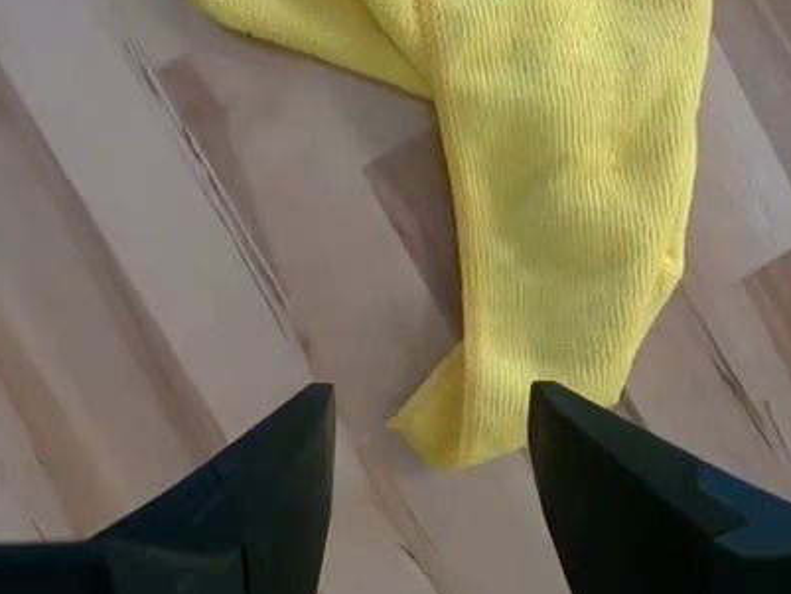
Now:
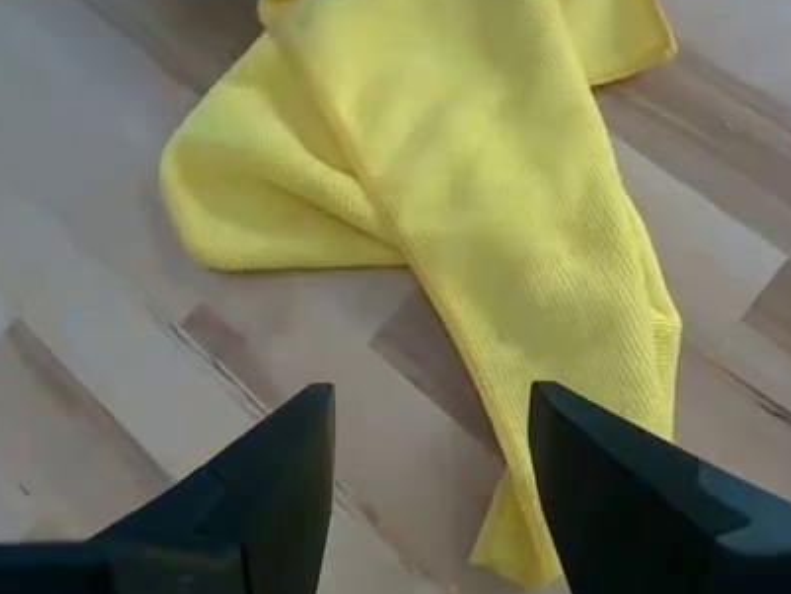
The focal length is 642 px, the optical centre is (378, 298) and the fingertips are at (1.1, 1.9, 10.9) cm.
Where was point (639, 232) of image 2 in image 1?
[690, 168]
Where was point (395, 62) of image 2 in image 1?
out of view
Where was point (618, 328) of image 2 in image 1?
[629, 265]
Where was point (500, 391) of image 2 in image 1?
[483, 284]
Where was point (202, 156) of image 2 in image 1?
out of view
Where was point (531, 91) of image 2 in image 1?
out of view
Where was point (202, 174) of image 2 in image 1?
out of view
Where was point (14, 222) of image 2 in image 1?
out of view
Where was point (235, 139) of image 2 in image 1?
out of view
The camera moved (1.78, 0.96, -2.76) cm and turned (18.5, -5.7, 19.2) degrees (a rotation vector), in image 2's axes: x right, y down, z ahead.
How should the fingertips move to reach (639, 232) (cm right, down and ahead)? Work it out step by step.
In image 1: (690, 168)
Lens distortion: small
With the camera's turn undone = (690, 168) rotated by (-18.5, 5.7, -19.2) degrees = (731, 265)
Disparity in x = 731 - 639 = 92 px
Pixels from centre = 731 - 378 = 353 px
Depth = (focal length · move right - pixels from centre · move ahead) / disparity = (642 · 1.78 - 353 · (-2.76)) / 92 = (1142.76 - (-974.28)) / 92 = 2117.04 / 92 = 23.0 cm
Right of the camera = (x - centre x) · depth / focal length = (639 - 378) · 23.0 / 642 = 9.4 cm
Down from the camera = (y - centre y) · depth / focal length = (232 - 298) · 23.0 / 642 = -2.4 cm
From the fingertips = (right, down, depth) - fingertips = (9.4, -2.4, 23.0) - (1.1, 1.9, 10.9) = (8.3, -4.3, 12.1) cm
Between the fingers? no
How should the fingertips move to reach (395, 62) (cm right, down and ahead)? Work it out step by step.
In image 1: out of view, so can't triangulate
Depth ≈ 25.6 cm
Right of the camera = (x - centre x) · depth / focal length = (395 - 378) · 25.6 / 642 = 0.7 cm
Down from the camera = (y - centre y) · depth / focal length = (62 - 298) · 25.6 / 642 = -9.4 cm
From the fingertips = (right, down, depth) - fingertips = (0.7, -9.4, 25.6) - (1.1, 1.9, 10.9) = (-0.4, -11.3, 14.7) cm
Between the fingers? no
